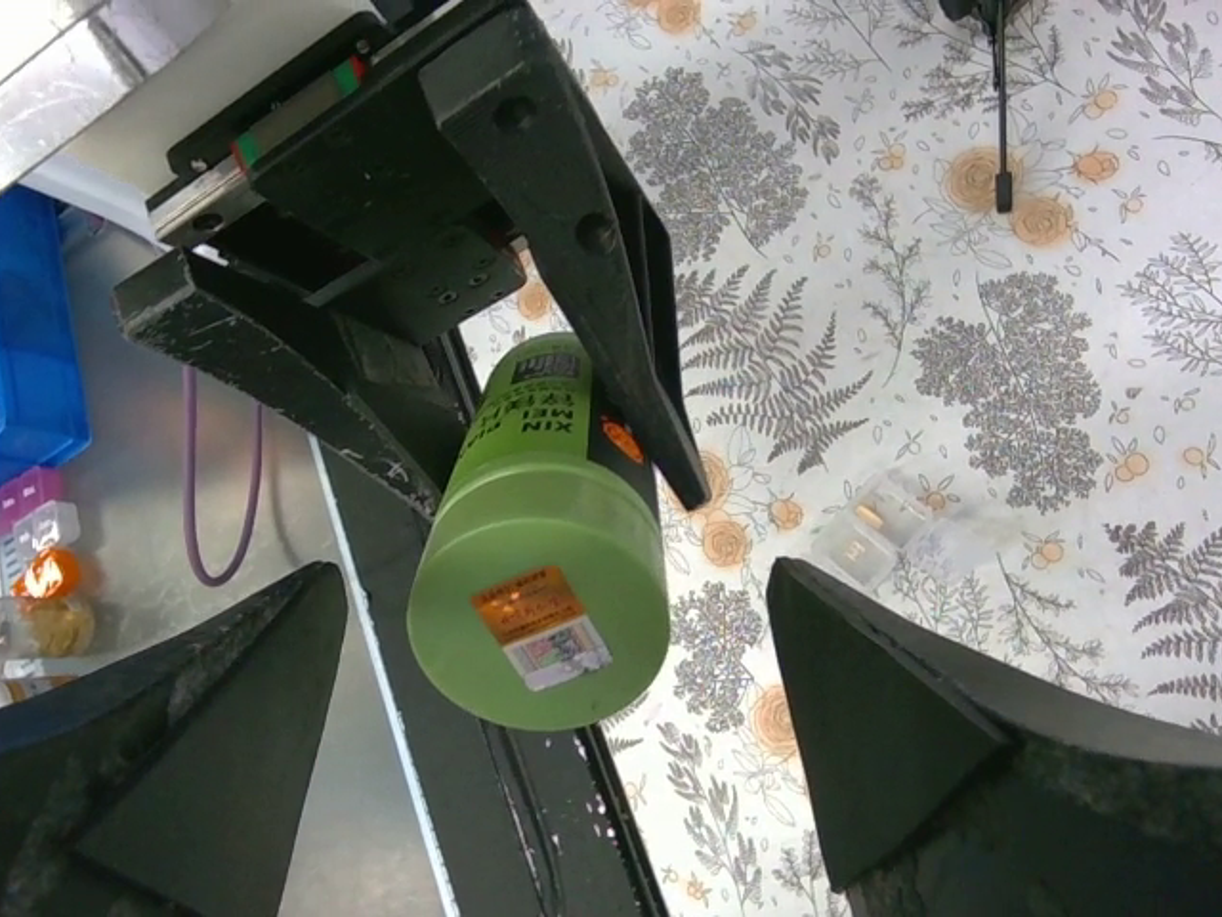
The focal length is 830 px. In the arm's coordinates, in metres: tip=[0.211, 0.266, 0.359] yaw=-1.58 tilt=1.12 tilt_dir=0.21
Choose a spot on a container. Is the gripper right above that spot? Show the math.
Container: at (537, 619)
Where the gripper would land: (555, 569)
Gap right in the picture: about -0.005 m
Gap up in the picture: about -0.009 m
Picture right, in the arm's axes = (cos(yaw), sin(yaw)) = (cos(-1.58), sin(-1.58)) = (-0.009, -1.000)
Picture up, in the arm's axes = (-sin(yaw), cos(yaw)) = (1.000, -0.009)
Move = gap right * picture right + gap up * picture up = -0.005 * (-0.009, -1.000) + (-0.009) * (1.000, -0.009) = (-0.009, 0.005) m
Target = tip + move = (0.211, 0.266) + (-0.009, 0.005) = (0.202, 0.271) m
Length of the move = sqrt((-0.009)^2 + 0.005^2) = 0.010 m
Lined up (within 0.02 m)? 0.010 < 0.02, so yes
